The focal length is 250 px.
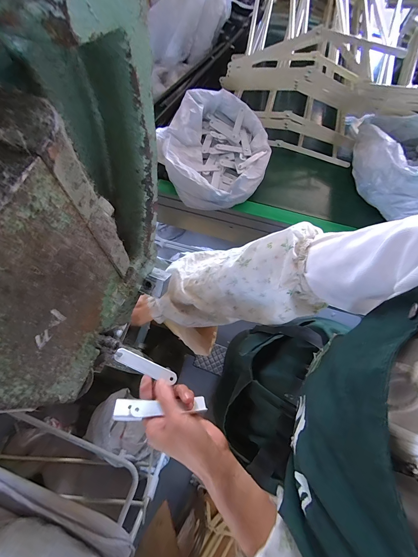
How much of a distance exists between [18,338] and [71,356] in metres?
0.047

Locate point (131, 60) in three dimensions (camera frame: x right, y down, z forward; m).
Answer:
(-0.035, -0.098, 0.115)

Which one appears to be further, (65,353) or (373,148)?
(373,148)

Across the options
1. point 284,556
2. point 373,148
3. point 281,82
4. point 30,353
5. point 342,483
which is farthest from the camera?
point 281,82

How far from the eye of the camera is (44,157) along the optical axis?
83mm

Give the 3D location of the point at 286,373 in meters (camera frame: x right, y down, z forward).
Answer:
(0.124, 0.152, 0.404)

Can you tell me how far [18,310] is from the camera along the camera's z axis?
0.093 m

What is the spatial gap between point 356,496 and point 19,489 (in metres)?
0.513

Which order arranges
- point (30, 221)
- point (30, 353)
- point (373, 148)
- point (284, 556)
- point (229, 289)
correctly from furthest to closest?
point (373, 148) > point (229, 289) > point (284, 556) > point (30, 353) > point (30, 221)

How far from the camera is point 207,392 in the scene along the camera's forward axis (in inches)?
46.45

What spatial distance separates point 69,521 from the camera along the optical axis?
400 millimetres

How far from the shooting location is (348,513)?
16.5cm

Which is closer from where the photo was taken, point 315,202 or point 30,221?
point 30,221

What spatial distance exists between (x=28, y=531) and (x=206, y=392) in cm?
82.2

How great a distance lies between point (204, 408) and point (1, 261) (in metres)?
0.328

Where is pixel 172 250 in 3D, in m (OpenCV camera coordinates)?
(-0.207, -0.158, 1.456)

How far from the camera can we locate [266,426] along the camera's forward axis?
39.4 centimetres

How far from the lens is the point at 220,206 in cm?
67.8

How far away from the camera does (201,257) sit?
448 millimetres

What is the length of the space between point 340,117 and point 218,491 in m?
1.012

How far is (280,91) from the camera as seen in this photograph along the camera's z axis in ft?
2.590

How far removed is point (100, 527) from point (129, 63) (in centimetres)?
58.3

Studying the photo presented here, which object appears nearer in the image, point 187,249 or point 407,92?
point 407,92
